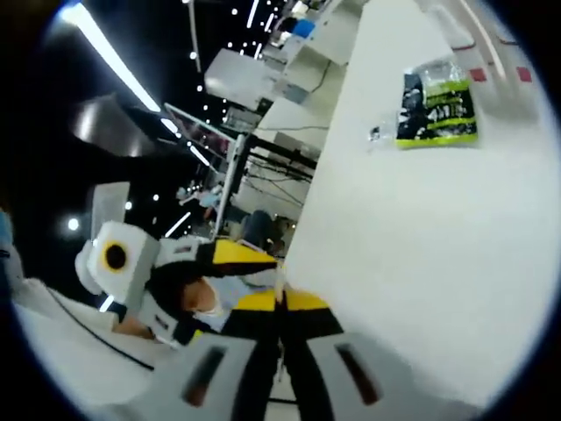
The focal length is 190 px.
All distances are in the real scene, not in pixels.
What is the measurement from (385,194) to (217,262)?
0.669 feet

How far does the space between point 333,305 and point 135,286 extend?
0.797ft

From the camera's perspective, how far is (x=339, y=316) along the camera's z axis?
207mm

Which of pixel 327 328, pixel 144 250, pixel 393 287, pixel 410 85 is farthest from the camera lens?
pixel 410 85

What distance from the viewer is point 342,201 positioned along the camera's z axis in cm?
29.0

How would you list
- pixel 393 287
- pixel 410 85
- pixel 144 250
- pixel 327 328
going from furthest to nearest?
1. pixel 410 85
2. pixel 393 287
3. pixel 144 250
4. pixel 327 328

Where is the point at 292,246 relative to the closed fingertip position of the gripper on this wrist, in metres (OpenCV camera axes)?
(0.012, 0.030, 0.283)

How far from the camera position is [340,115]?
37.8cm

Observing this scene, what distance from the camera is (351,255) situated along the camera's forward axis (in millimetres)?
231

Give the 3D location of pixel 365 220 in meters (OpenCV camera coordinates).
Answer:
(0.113, 0.017, 0.228)

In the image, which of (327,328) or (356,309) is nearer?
(327,328)

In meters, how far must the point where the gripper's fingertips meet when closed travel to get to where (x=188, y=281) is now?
0.114

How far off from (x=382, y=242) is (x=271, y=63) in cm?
419.7

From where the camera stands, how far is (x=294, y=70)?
9.008 feet

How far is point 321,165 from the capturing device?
40.1 cm

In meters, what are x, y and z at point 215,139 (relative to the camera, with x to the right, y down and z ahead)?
(-0.202, -0.210, 0.503)

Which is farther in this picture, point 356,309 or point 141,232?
point 356,309

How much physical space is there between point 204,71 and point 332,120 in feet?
15.904

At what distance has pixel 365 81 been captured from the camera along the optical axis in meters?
0.304

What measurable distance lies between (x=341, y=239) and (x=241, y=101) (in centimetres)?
460.3

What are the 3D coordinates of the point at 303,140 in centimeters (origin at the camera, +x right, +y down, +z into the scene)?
(23.2, -72.0, 185.9)

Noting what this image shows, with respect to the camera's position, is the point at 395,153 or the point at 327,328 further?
the point at 395,153

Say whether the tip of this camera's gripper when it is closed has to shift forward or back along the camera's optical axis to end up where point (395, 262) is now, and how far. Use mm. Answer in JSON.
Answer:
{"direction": "forward", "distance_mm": 35}

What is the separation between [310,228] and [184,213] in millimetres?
5088

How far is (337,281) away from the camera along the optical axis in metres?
0.238

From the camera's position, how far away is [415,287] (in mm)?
129

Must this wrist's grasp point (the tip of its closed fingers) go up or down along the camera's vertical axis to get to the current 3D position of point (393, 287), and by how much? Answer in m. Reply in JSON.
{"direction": "down", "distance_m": 0.028}
